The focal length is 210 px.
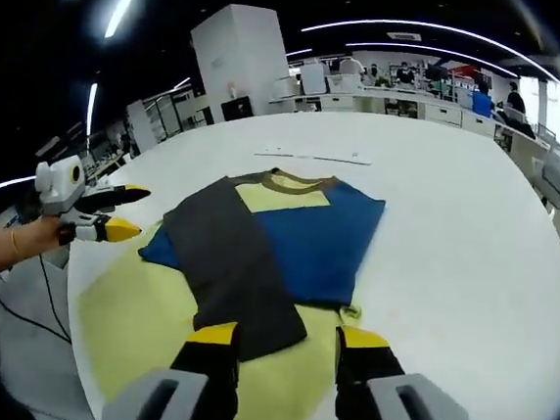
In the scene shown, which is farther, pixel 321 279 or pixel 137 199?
pixel 137 199

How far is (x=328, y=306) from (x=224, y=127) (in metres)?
1.178

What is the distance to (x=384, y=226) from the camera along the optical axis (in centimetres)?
21.9

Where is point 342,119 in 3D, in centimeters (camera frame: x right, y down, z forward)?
(24.0, -35.9, 73.6)

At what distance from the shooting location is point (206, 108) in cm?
302.7

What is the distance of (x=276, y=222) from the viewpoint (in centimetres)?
25.7

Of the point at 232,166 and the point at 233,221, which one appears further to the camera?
the point at 232,166

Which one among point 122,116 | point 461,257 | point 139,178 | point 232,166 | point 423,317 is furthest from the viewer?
point 122,116

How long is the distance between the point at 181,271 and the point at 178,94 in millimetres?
6865

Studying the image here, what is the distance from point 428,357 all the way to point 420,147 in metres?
0.482

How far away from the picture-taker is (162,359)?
128 mm

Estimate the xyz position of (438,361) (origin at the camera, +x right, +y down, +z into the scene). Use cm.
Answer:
(11.7, 10.8, 8.6)

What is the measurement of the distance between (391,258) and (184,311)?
21.3 centimetres

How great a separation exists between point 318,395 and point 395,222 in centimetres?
20.1

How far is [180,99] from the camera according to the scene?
522.3 cm

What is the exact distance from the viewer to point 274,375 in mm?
112

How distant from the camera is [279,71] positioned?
8.917ft

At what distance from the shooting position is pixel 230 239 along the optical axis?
0.810 ft

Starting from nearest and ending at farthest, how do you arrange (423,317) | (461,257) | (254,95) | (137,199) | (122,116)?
(423,317) → (461,257) → (137,199) → (254,95) → (122,116)

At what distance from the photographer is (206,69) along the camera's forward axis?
2530mm

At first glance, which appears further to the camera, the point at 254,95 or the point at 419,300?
the point at 254,95

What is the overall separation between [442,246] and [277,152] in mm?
418

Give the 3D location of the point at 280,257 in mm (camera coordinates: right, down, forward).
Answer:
(0, 49, 206)
